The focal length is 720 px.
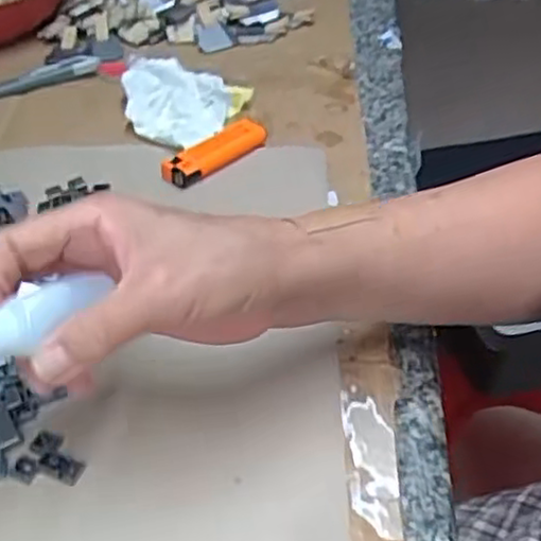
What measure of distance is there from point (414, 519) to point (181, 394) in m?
0.12

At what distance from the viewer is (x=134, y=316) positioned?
0.27 meters

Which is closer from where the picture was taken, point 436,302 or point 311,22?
point 436,302

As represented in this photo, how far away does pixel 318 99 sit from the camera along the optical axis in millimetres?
567

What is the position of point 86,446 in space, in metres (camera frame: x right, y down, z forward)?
(-0.085, 0.082, 0.321)

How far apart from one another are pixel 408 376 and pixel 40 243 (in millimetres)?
200

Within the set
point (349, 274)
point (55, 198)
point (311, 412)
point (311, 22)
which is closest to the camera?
point (349, 274)

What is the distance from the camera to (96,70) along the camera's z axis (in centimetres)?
60.9

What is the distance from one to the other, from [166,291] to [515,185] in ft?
0.63

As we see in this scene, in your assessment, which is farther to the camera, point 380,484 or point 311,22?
point 311,22

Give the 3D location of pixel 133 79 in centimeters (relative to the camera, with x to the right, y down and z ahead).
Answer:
(-10.6, -14.7, 55.6)

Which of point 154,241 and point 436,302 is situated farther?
point 436,302

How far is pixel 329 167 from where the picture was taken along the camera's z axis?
1.685 ft

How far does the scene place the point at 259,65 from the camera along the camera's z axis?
0.63m

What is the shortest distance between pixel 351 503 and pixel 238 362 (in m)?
0.09

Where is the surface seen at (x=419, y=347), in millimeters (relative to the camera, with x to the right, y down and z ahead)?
(79, 42, 392)

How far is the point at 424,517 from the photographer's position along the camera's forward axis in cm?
31.5

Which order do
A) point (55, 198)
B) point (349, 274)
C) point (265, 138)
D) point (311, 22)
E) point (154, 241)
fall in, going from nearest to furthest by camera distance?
point (154, 241), point (349, 274), point (55, 198), point (265, 138), point (311, 22)

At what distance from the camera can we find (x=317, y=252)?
1.010 ft

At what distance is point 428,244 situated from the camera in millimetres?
334

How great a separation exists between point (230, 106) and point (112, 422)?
300mm

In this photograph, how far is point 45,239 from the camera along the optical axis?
0.934 feet

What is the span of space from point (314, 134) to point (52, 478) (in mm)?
325
